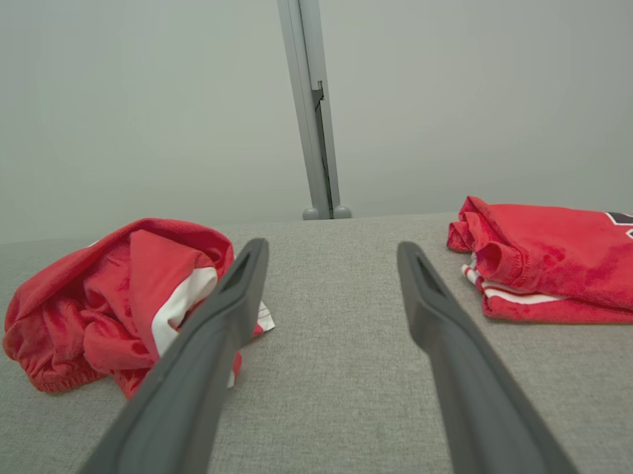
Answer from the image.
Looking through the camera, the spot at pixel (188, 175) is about 74.3 cm away.
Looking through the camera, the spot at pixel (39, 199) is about 84.6 cm away.
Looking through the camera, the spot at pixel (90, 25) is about 60.8 cm away.
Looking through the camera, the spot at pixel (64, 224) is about 87.7 cm away.
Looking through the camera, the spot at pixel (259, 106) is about 64.0 cm away.
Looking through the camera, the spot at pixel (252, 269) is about 9.2 cm away.
